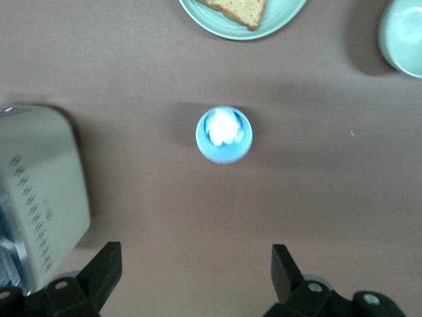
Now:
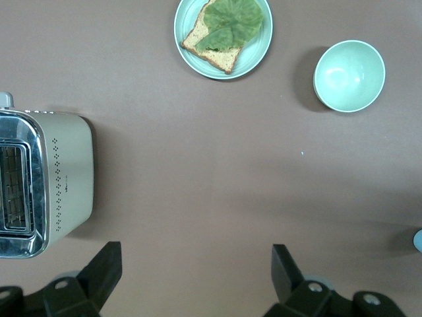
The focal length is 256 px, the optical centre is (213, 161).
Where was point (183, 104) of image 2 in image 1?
[190, 78]
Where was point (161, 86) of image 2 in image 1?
[157, 55]
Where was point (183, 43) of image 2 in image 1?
out of view
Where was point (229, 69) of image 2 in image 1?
[255, 23]
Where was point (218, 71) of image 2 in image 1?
[238, 27]
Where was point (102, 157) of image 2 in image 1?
[92, 156]
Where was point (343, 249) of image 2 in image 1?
[394, 242]
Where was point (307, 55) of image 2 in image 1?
out of view
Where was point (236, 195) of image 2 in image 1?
[266, 190]
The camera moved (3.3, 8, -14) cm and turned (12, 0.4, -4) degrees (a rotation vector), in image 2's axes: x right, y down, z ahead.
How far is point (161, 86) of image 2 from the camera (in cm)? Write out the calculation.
Same point in image 1: (157, 55)
Lens distortion: small
Corrected for the turn = (157, 55) rotated by (-12, -0.4, 4) degrees = (164, 110)
Disparity in y = 110 − 86 = 24 px
Pixels from centre = 110 − 161 = -51 px
Depth = (focal length × move down − pixels from centre × move ahead) / disparity = (256 × 8 − (-51) × (-14)) / 24 = (2048 − 714) / 24 = 1334 / 24 = 55.6 cm
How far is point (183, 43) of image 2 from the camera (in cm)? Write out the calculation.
Same point in image 1: out of view, so can't triangulate
Depth by eye ≈ 51.7 cm
